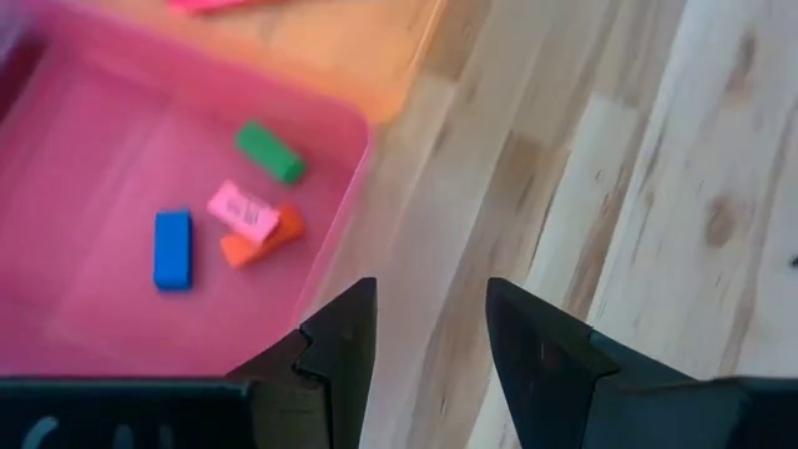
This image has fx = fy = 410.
As the camera sees it, getting the orange bin seen at (344, 45) to the paler pink eraser seen at (237, 207) takes a move of 6.1cm left, 11.4cm down and 3.2cm back.
The side of the image the green eraser seen at (258, 142) must move toward to reach the pink bin seen at (129, 111) is the left.
Considering only the image's vertical axis, the way the pink bin seen at (129, 111) lies from the paler pink eraser seen at (237, 207) is up.
